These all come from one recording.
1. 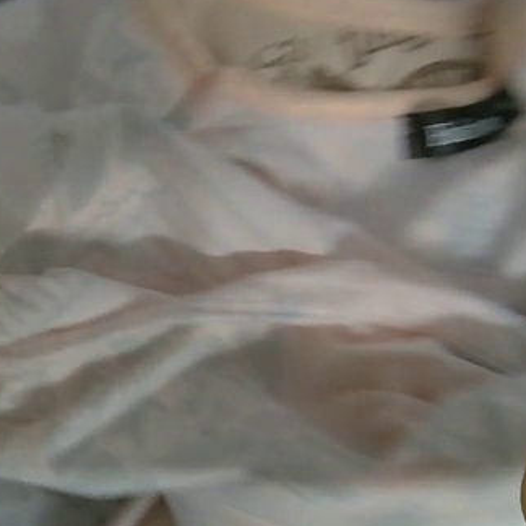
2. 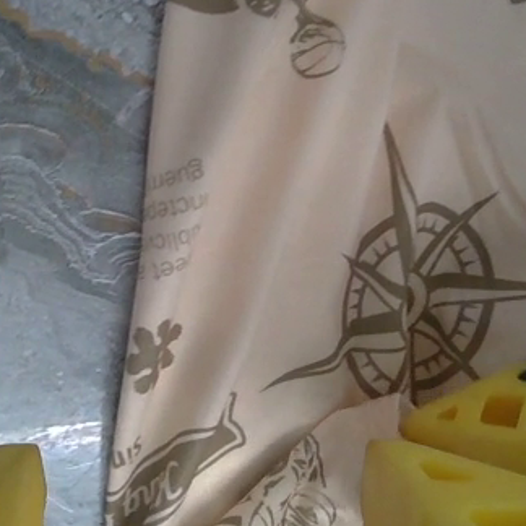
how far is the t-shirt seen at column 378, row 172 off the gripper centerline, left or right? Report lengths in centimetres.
right: 6
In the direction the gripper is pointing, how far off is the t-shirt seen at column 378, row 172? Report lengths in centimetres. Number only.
12
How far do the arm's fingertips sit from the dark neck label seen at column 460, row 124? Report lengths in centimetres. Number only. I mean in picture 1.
17
